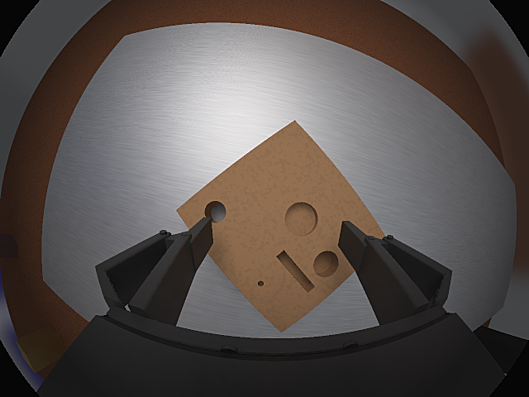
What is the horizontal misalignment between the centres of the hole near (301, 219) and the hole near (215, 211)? roughly 8 centimetres
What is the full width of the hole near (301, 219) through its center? roughly 3 centimetres
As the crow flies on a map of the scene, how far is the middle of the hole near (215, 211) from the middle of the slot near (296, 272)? roughly 9 centimetres
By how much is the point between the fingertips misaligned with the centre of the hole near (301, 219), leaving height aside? roughly 3 centimetres
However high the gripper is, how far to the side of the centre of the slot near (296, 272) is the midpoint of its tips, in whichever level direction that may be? roughly 4 centimetres
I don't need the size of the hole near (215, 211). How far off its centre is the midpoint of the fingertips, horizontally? roughly 5 centimetres
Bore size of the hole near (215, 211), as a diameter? roughly 2 centimetres
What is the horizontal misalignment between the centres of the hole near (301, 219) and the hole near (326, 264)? roughly 5 centimetres
